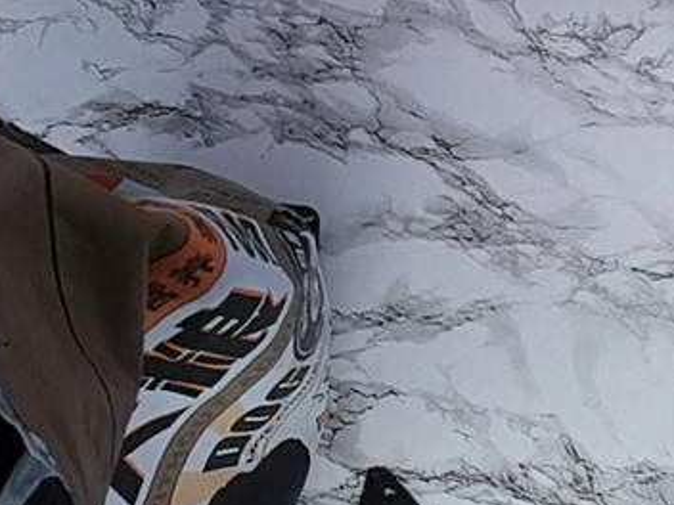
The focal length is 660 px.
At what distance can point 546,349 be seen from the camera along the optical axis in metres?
0.383

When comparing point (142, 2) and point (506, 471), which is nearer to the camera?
point (506, 471)

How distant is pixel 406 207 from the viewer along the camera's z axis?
400 mm

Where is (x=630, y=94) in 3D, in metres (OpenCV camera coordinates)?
(0.197, -0.097, 0.400)

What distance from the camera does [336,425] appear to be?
1.261 feet

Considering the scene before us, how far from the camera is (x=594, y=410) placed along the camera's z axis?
1.233 ft

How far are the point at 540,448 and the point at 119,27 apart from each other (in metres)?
0.396

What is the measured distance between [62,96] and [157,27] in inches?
3.33

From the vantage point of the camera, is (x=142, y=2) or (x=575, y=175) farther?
(x=142, y=2)

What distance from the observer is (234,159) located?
41.2cm

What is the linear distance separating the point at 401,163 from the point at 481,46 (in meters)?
0.096

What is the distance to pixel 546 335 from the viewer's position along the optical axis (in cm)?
38.4

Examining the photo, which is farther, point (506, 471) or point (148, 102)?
point (148, 102)

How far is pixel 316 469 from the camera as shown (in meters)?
0.382

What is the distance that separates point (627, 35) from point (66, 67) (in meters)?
0.396

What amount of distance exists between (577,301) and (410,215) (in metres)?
0.116

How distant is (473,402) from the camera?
0.382 metres

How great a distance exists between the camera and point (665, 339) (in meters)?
0.378

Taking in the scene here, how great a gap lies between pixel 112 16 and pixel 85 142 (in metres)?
0.098

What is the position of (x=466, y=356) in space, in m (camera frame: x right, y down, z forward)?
(0.077, 0.062, 0.386)

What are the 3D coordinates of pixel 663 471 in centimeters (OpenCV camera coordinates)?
(20.6, 13.8, 36.7)
